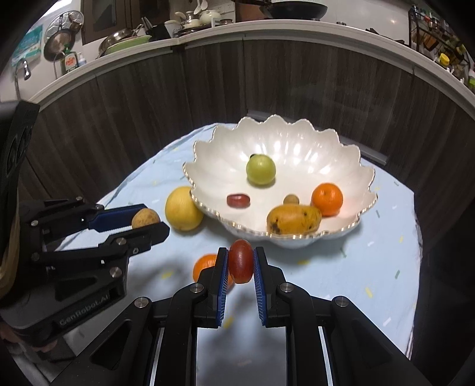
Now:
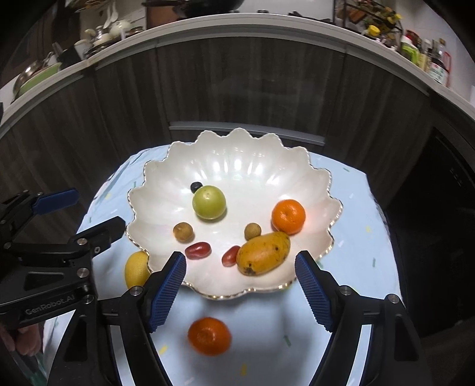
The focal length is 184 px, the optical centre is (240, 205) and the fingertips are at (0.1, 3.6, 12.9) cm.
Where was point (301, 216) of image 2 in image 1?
[338, 200]
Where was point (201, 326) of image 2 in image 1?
[207, 259]
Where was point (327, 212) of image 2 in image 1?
[362, 202]
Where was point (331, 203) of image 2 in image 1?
[368, 195]
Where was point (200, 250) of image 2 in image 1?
[240, 200]
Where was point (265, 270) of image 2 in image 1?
[289, 231]
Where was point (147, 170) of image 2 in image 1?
[216, 131]
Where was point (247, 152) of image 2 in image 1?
[307, 141]
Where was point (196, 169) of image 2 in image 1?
[258, 143]
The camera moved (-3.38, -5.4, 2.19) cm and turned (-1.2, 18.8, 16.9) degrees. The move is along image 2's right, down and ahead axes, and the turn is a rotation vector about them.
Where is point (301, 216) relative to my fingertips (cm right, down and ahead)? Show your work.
In image 1: (338, 200)
Lens distortion: too large to triangulate
Depth ≈ 22.9 cm
Right of the camera ≈ 8.0 cm
Down from the camera ≈ 1.5 cm
From the fingertips = (right, down, depth) − fingertips = (8.0, 1.5, 22.9) − (0.1, 3.6, 12.9) = (7.9, -2.1, 10.0) cm
Is that point where the fingertips would close? no
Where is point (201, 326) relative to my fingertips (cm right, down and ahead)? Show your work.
In image 1: (207, 259)
Lens distortion: too large to triangulate
Depth ≈ 15.1 cm
Right of the camera ≈ -3.9 cm
Down from the camera ≈ 12.1 cm
From the fingertips = (right, down, depth) − fingertips = (-3.9, 12.1, 15.1) − (0.1, 3.6, 12.9) = (-4.0, 8.5, 2.2) cm
Is that point where the fingertips would close? no
